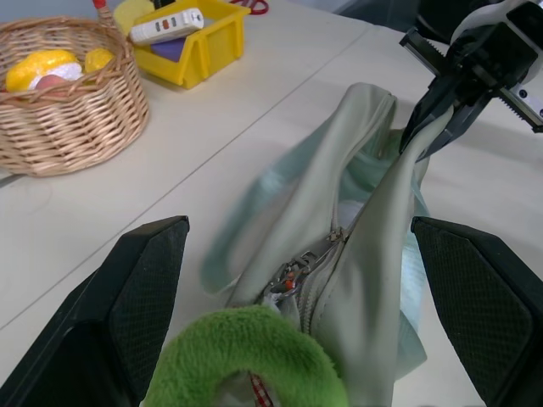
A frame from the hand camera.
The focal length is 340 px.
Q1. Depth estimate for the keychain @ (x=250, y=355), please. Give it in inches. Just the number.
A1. 3.4

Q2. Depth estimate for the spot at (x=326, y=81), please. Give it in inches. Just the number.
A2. 20.8

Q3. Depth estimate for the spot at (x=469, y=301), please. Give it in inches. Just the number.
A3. 3.0

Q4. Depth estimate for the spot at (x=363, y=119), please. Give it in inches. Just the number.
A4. 8.1

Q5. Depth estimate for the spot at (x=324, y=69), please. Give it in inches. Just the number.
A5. 21.7

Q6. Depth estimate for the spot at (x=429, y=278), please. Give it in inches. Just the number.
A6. 3.7

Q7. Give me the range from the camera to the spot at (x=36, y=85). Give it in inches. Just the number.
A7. 15.9

